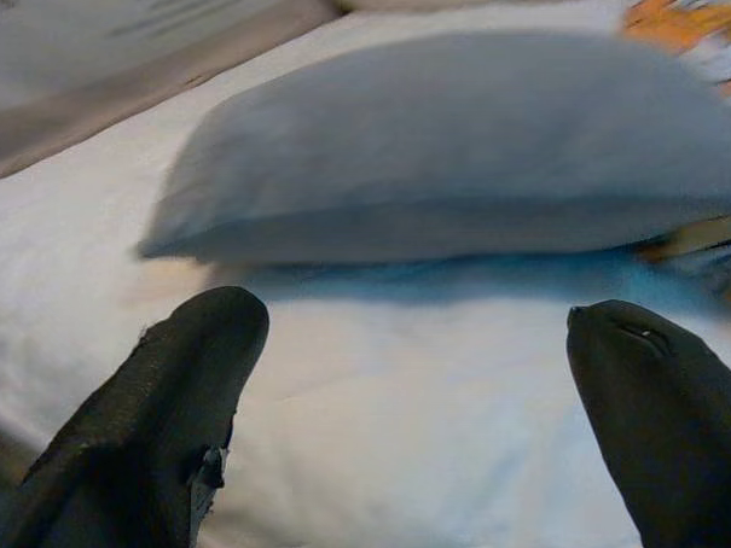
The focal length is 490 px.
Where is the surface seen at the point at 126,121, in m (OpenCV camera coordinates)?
(-0.400, -0.256, 0.834)

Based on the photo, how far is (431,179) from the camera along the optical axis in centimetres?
31.4

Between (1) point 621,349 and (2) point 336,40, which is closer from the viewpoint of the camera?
(1) point 621,349

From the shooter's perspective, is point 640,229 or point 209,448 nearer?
point 209,448

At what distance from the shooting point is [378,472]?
0.30 metres

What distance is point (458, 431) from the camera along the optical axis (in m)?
0.30

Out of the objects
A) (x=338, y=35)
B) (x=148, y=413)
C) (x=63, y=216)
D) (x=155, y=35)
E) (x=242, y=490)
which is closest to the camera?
(x=148, y=413)

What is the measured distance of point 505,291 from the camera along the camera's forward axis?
1.214 ft

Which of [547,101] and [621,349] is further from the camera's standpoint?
[547,101]

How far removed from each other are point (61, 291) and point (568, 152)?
18.20 inches

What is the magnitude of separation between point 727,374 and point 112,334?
449 mm

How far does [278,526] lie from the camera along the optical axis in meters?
0.32

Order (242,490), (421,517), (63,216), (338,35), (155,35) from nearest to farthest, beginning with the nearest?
(421,517) → (242,490) → (63,216) → (155,35) → (338,35)

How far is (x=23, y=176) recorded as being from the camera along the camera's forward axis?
72.2 centimetres

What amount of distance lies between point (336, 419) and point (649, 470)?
0.871 feet

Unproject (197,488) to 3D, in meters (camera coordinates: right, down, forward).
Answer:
(-0.025, 0.031, 0.073)

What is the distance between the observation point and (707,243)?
32.0 cm

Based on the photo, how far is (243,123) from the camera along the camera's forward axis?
0.36 meters

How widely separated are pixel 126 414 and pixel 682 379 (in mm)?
74

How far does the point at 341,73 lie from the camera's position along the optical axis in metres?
0.37

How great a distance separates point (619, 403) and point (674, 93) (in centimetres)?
30.3

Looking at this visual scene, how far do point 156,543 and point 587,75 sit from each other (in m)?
0.34

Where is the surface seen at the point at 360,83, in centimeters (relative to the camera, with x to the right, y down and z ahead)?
(-0.4, -13.5, 35.1)
